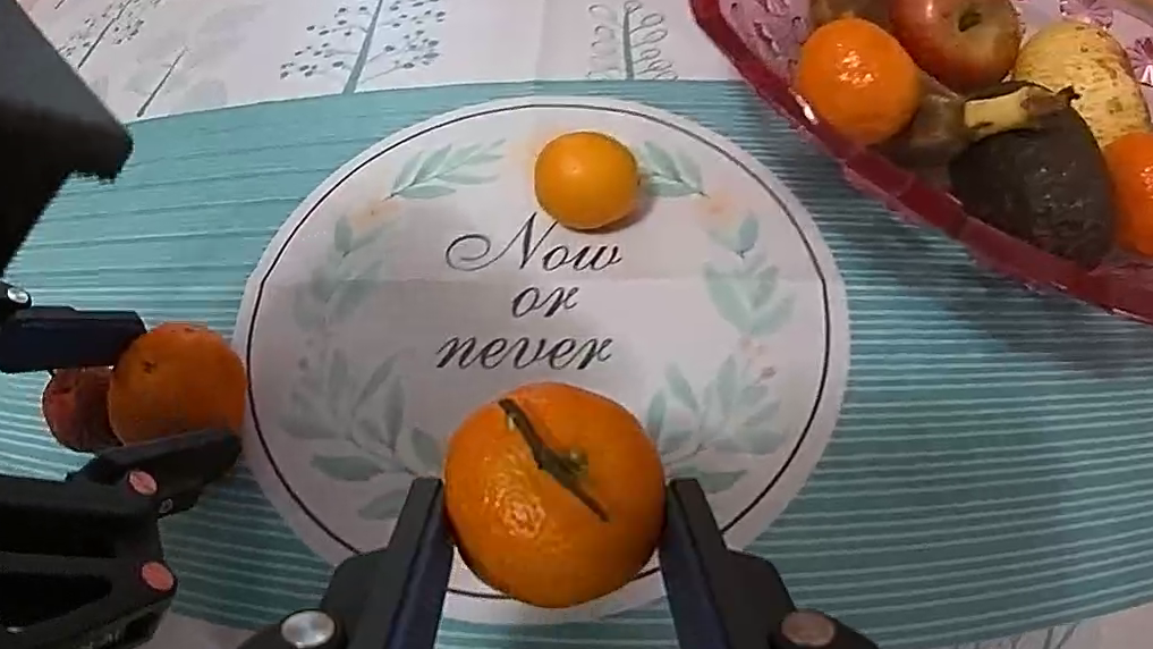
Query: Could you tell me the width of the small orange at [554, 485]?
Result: A grasp on the small orange at [554, 485] requires a jaw opening of about 0.035 m.
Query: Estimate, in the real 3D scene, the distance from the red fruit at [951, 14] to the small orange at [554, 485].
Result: Between the red fruit at [951, 14] and the small orange at [554, 485], the distance is 0.246 m.
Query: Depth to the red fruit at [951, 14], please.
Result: The red fruit at [951, 14] lies at roughly 0.224 m from the camera.
